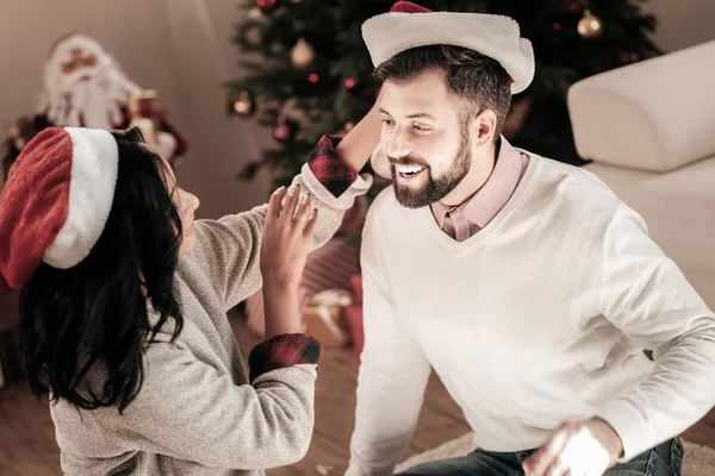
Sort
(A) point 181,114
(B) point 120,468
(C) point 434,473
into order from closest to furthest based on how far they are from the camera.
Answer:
(B) point 120,468 < (C) point 434,473 < (A) point 181,114

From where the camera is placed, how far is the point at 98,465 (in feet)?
4.04

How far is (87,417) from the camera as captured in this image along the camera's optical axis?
1185 millimetres

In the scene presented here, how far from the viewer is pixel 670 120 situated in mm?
2156

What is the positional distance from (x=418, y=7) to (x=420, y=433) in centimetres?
126

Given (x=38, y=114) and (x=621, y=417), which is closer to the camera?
(x=621, y=417)

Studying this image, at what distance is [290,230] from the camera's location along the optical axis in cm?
131

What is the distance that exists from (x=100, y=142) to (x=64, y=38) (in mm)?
2038

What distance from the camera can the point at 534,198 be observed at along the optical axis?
134 cm

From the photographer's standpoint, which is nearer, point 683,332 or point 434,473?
point 683,332

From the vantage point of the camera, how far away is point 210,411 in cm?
116

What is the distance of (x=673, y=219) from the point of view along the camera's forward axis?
80.6 inches

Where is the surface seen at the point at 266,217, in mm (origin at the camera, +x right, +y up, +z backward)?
(-139, 32, -1381)

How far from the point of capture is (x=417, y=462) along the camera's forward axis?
2154mm

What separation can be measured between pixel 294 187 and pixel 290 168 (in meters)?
1.53

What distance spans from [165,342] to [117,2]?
257 centimetres

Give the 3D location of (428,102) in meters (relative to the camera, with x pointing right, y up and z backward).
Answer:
(0.10, 0.20, -1.32)

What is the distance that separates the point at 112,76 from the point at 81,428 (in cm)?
201

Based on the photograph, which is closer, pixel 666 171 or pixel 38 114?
pixel 666 171

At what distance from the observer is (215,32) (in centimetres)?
355

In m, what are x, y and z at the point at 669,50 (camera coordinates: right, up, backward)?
(1.11, 0.67, -3.22)

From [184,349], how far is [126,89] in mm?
2008

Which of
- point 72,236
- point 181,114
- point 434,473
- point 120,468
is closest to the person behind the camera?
point 72,236
